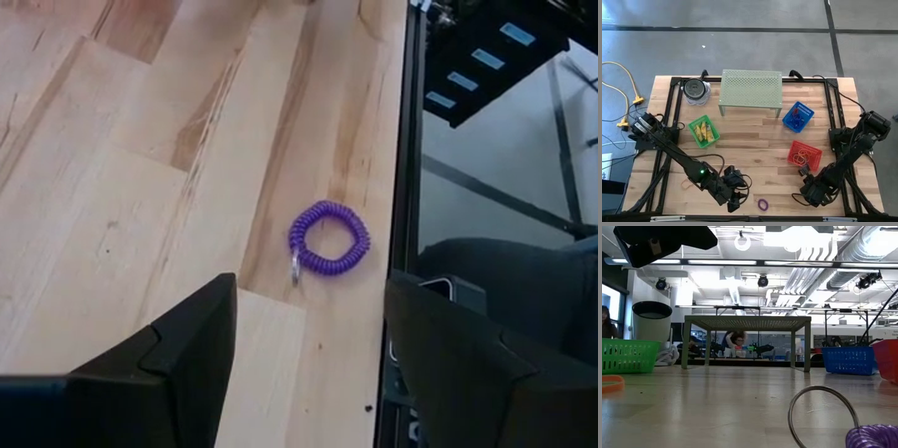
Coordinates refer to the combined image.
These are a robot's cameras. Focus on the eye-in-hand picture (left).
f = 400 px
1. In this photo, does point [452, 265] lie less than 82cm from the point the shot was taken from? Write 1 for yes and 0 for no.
1
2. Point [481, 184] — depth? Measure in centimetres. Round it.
Approximately 166cm.
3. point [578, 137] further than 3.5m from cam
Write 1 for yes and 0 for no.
0
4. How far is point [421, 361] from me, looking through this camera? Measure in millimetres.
It's roughly 86mm from the lens.
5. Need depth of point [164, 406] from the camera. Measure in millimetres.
I'd estimate 56mm.
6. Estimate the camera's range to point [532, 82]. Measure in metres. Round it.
Approximately 2.14m.
